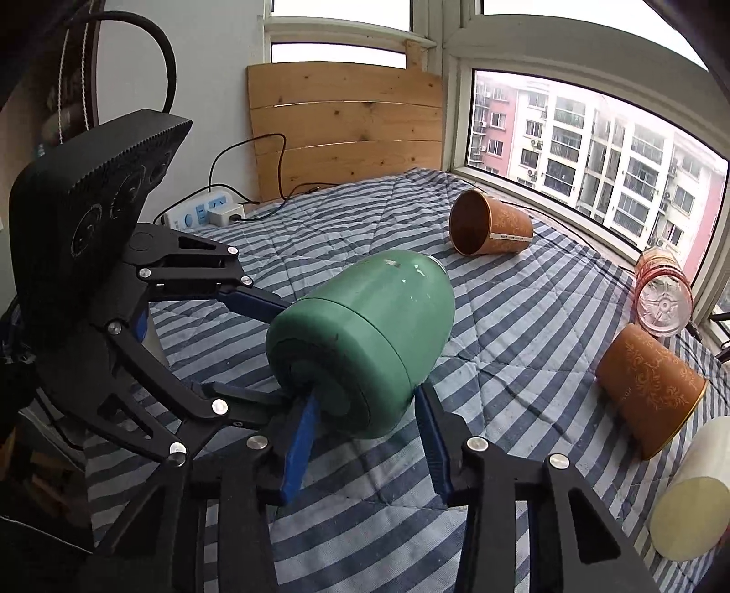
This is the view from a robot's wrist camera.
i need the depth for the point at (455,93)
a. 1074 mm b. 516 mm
b
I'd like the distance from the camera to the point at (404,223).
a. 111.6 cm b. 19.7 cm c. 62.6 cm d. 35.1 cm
d
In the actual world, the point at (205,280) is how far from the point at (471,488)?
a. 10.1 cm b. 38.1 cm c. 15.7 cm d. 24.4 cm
c
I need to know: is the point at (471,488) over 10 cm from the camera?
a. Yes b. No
b
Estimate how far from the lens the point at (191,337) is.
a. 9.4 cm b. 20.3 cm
b
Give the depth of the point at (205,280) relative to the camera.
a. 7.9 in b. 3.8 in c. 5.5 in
c
